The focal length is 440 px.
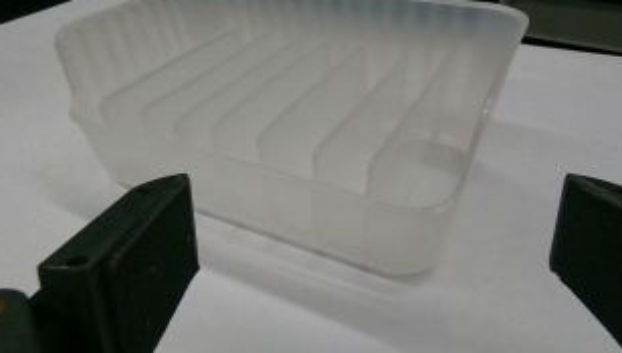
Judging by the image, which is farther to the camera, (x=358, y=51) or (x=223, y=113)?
(x=358, y=51)

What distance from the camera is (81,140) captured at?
0.329 m

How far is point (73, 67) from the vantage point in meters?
0.255

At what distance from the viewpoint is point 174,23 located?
1.025 ft

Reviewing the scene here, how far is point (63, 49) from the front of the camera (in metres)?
0.248

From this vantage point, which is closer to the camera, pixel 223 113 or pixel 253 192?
pixel 253 192

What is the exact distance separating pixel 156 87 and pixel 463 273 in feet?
0.658

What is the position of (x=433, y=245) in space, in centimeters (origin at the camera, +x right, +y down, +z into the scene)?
(5.4, 3.0, 18.9)

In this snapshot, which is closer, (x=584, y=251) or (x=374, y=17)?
(x=584, y=251)

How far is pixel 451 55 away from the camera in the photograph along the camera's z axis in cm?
26.1

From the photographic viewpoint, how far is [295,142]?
23.0cm

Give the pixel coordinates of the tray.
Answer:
(312, 109)

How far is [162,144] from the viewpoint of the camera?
0.728ft

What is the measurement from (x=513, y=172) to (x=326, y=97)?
127 millimetres

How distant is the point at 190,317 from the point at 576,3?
178.1 cm

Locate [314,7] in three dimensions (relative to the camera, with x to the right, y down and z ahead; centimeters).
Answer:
(0.2, -11.2, 28.9)

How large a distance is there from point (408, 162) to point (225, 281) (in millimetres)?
114

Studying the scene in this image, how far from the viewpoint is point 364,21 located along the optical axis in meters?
0.276
